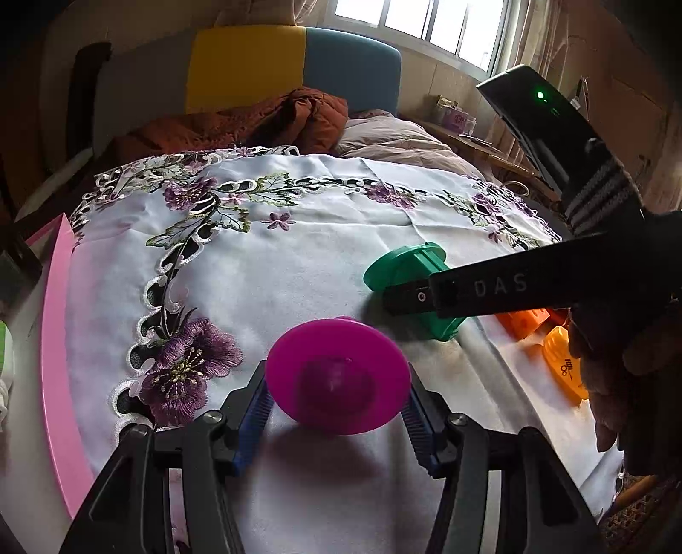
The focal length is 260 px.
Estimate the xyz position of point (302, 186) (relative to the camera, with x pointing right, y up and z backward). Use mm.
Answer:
(-36, 122, -269)

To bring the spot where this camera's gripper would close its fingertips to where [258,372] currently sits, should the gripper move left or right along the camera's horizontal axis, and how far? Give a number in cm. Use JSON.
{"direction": "left", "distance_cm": 3.1}

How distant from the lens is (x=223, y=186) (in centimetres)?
24.3

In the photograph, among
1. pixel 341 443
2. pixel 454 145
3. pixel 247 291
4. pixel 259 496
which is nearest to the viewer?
pixel 259 496

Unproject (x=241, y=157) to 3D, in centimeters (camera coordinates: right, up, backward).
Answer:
(-13.5, 20.2, -32.0)

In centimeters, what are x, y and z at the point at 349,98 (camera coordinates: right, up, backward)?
(4.8, 68.5, -70.9)

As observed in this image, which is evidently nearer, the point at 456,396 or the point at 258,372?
the point at 258,372

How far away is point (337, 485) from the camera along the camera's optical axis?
8.9 cm

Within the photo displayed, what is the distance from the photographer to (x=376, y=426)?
3.56 inches

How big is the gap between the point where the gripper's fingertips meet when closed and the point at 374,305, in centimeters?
5.4

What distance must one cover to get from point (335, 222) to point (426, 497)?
0.214 m

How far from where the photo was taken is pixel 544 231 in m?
0.374

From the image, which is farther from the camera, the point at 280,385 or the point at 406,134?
the point at 406,134

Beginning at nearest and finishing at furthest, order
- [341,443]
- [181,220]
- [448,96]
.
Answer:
[341,443], [181,220], [448,96]

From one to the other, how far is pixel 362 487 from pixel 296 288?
11.9cm

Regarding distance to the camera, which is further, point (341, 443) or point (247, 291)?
point (247, 291)

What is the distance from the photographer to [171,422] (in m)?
0.093

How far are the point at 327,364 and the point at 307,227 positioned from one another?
0.493 ft

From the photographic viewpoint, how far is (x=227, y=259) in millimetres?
168

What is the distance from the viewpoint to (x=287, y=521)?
0.074 m

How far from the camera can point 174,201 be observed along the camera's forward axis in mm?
221

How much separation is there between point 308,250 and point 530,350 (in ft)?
0.634

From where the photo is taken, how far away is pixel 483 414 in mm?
122

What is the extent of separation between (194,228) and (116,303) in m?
0.090

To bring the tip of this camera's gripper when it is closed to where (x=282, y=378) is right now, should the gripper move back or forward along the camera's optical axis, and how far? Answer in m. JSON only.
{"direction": "back", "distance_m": 0.042}

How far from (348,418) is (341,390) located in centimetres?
1.3

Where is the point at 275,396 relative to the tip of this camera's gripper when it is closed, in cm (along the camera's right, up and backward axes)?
(-2.2, -0.2, 4.0)
